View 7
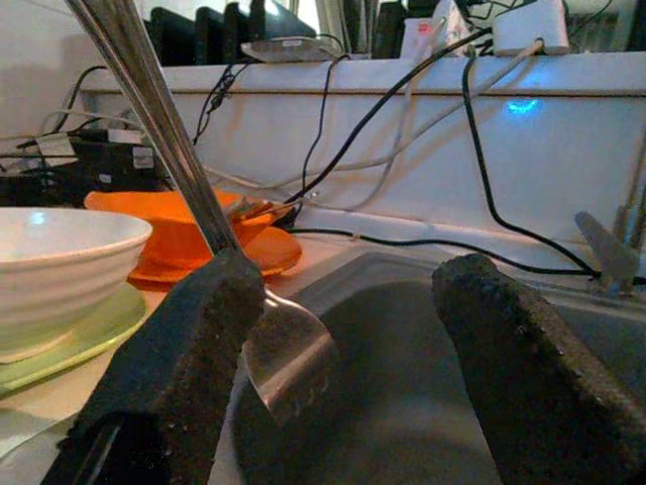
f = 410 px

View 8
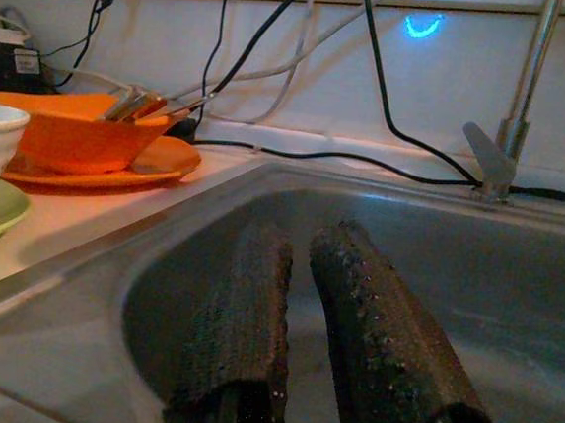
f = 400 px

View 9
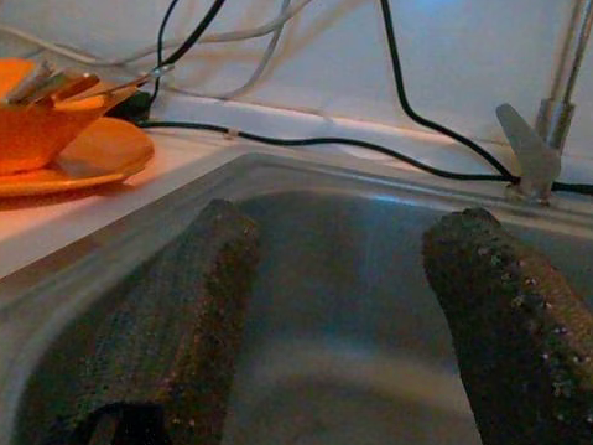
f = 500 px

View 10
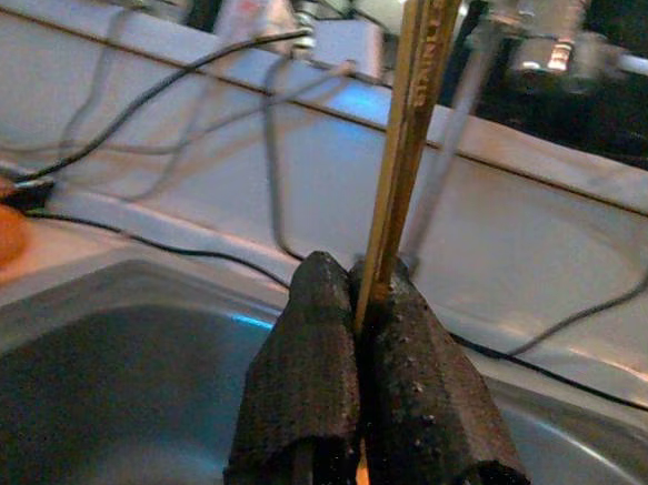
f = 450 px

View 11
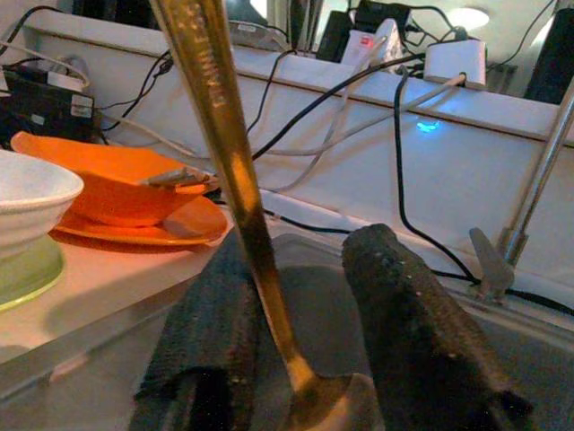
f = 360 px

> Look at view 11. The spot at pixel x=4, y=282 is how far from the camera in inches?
Approximately 7.6 inches.
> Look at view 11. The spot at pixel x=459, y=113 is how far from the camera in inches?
Approximately 17.3 inches.
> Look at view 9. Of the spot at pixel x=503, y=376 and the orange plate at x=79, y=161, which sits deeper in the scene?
The orange plate at x=79, y=161.
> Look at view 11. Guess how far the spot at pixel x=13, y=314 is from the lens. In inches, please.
Approximately 7.8 inches.
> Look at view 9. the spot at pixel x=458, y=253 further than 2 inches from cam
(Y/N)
Y.
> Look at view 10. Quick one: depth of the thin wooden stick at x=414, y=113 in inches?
Approximately 2.4 inches.
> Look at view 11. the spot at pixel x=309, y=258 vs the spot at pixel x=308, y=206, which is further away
The spot at pixel x=308, y=206.
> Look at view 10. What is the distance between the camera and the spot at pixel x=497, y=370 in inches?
Approximately 17.9 inches.
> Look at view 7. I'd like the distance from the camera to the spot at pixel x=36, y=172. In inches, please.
Approximately 25.8 inches.
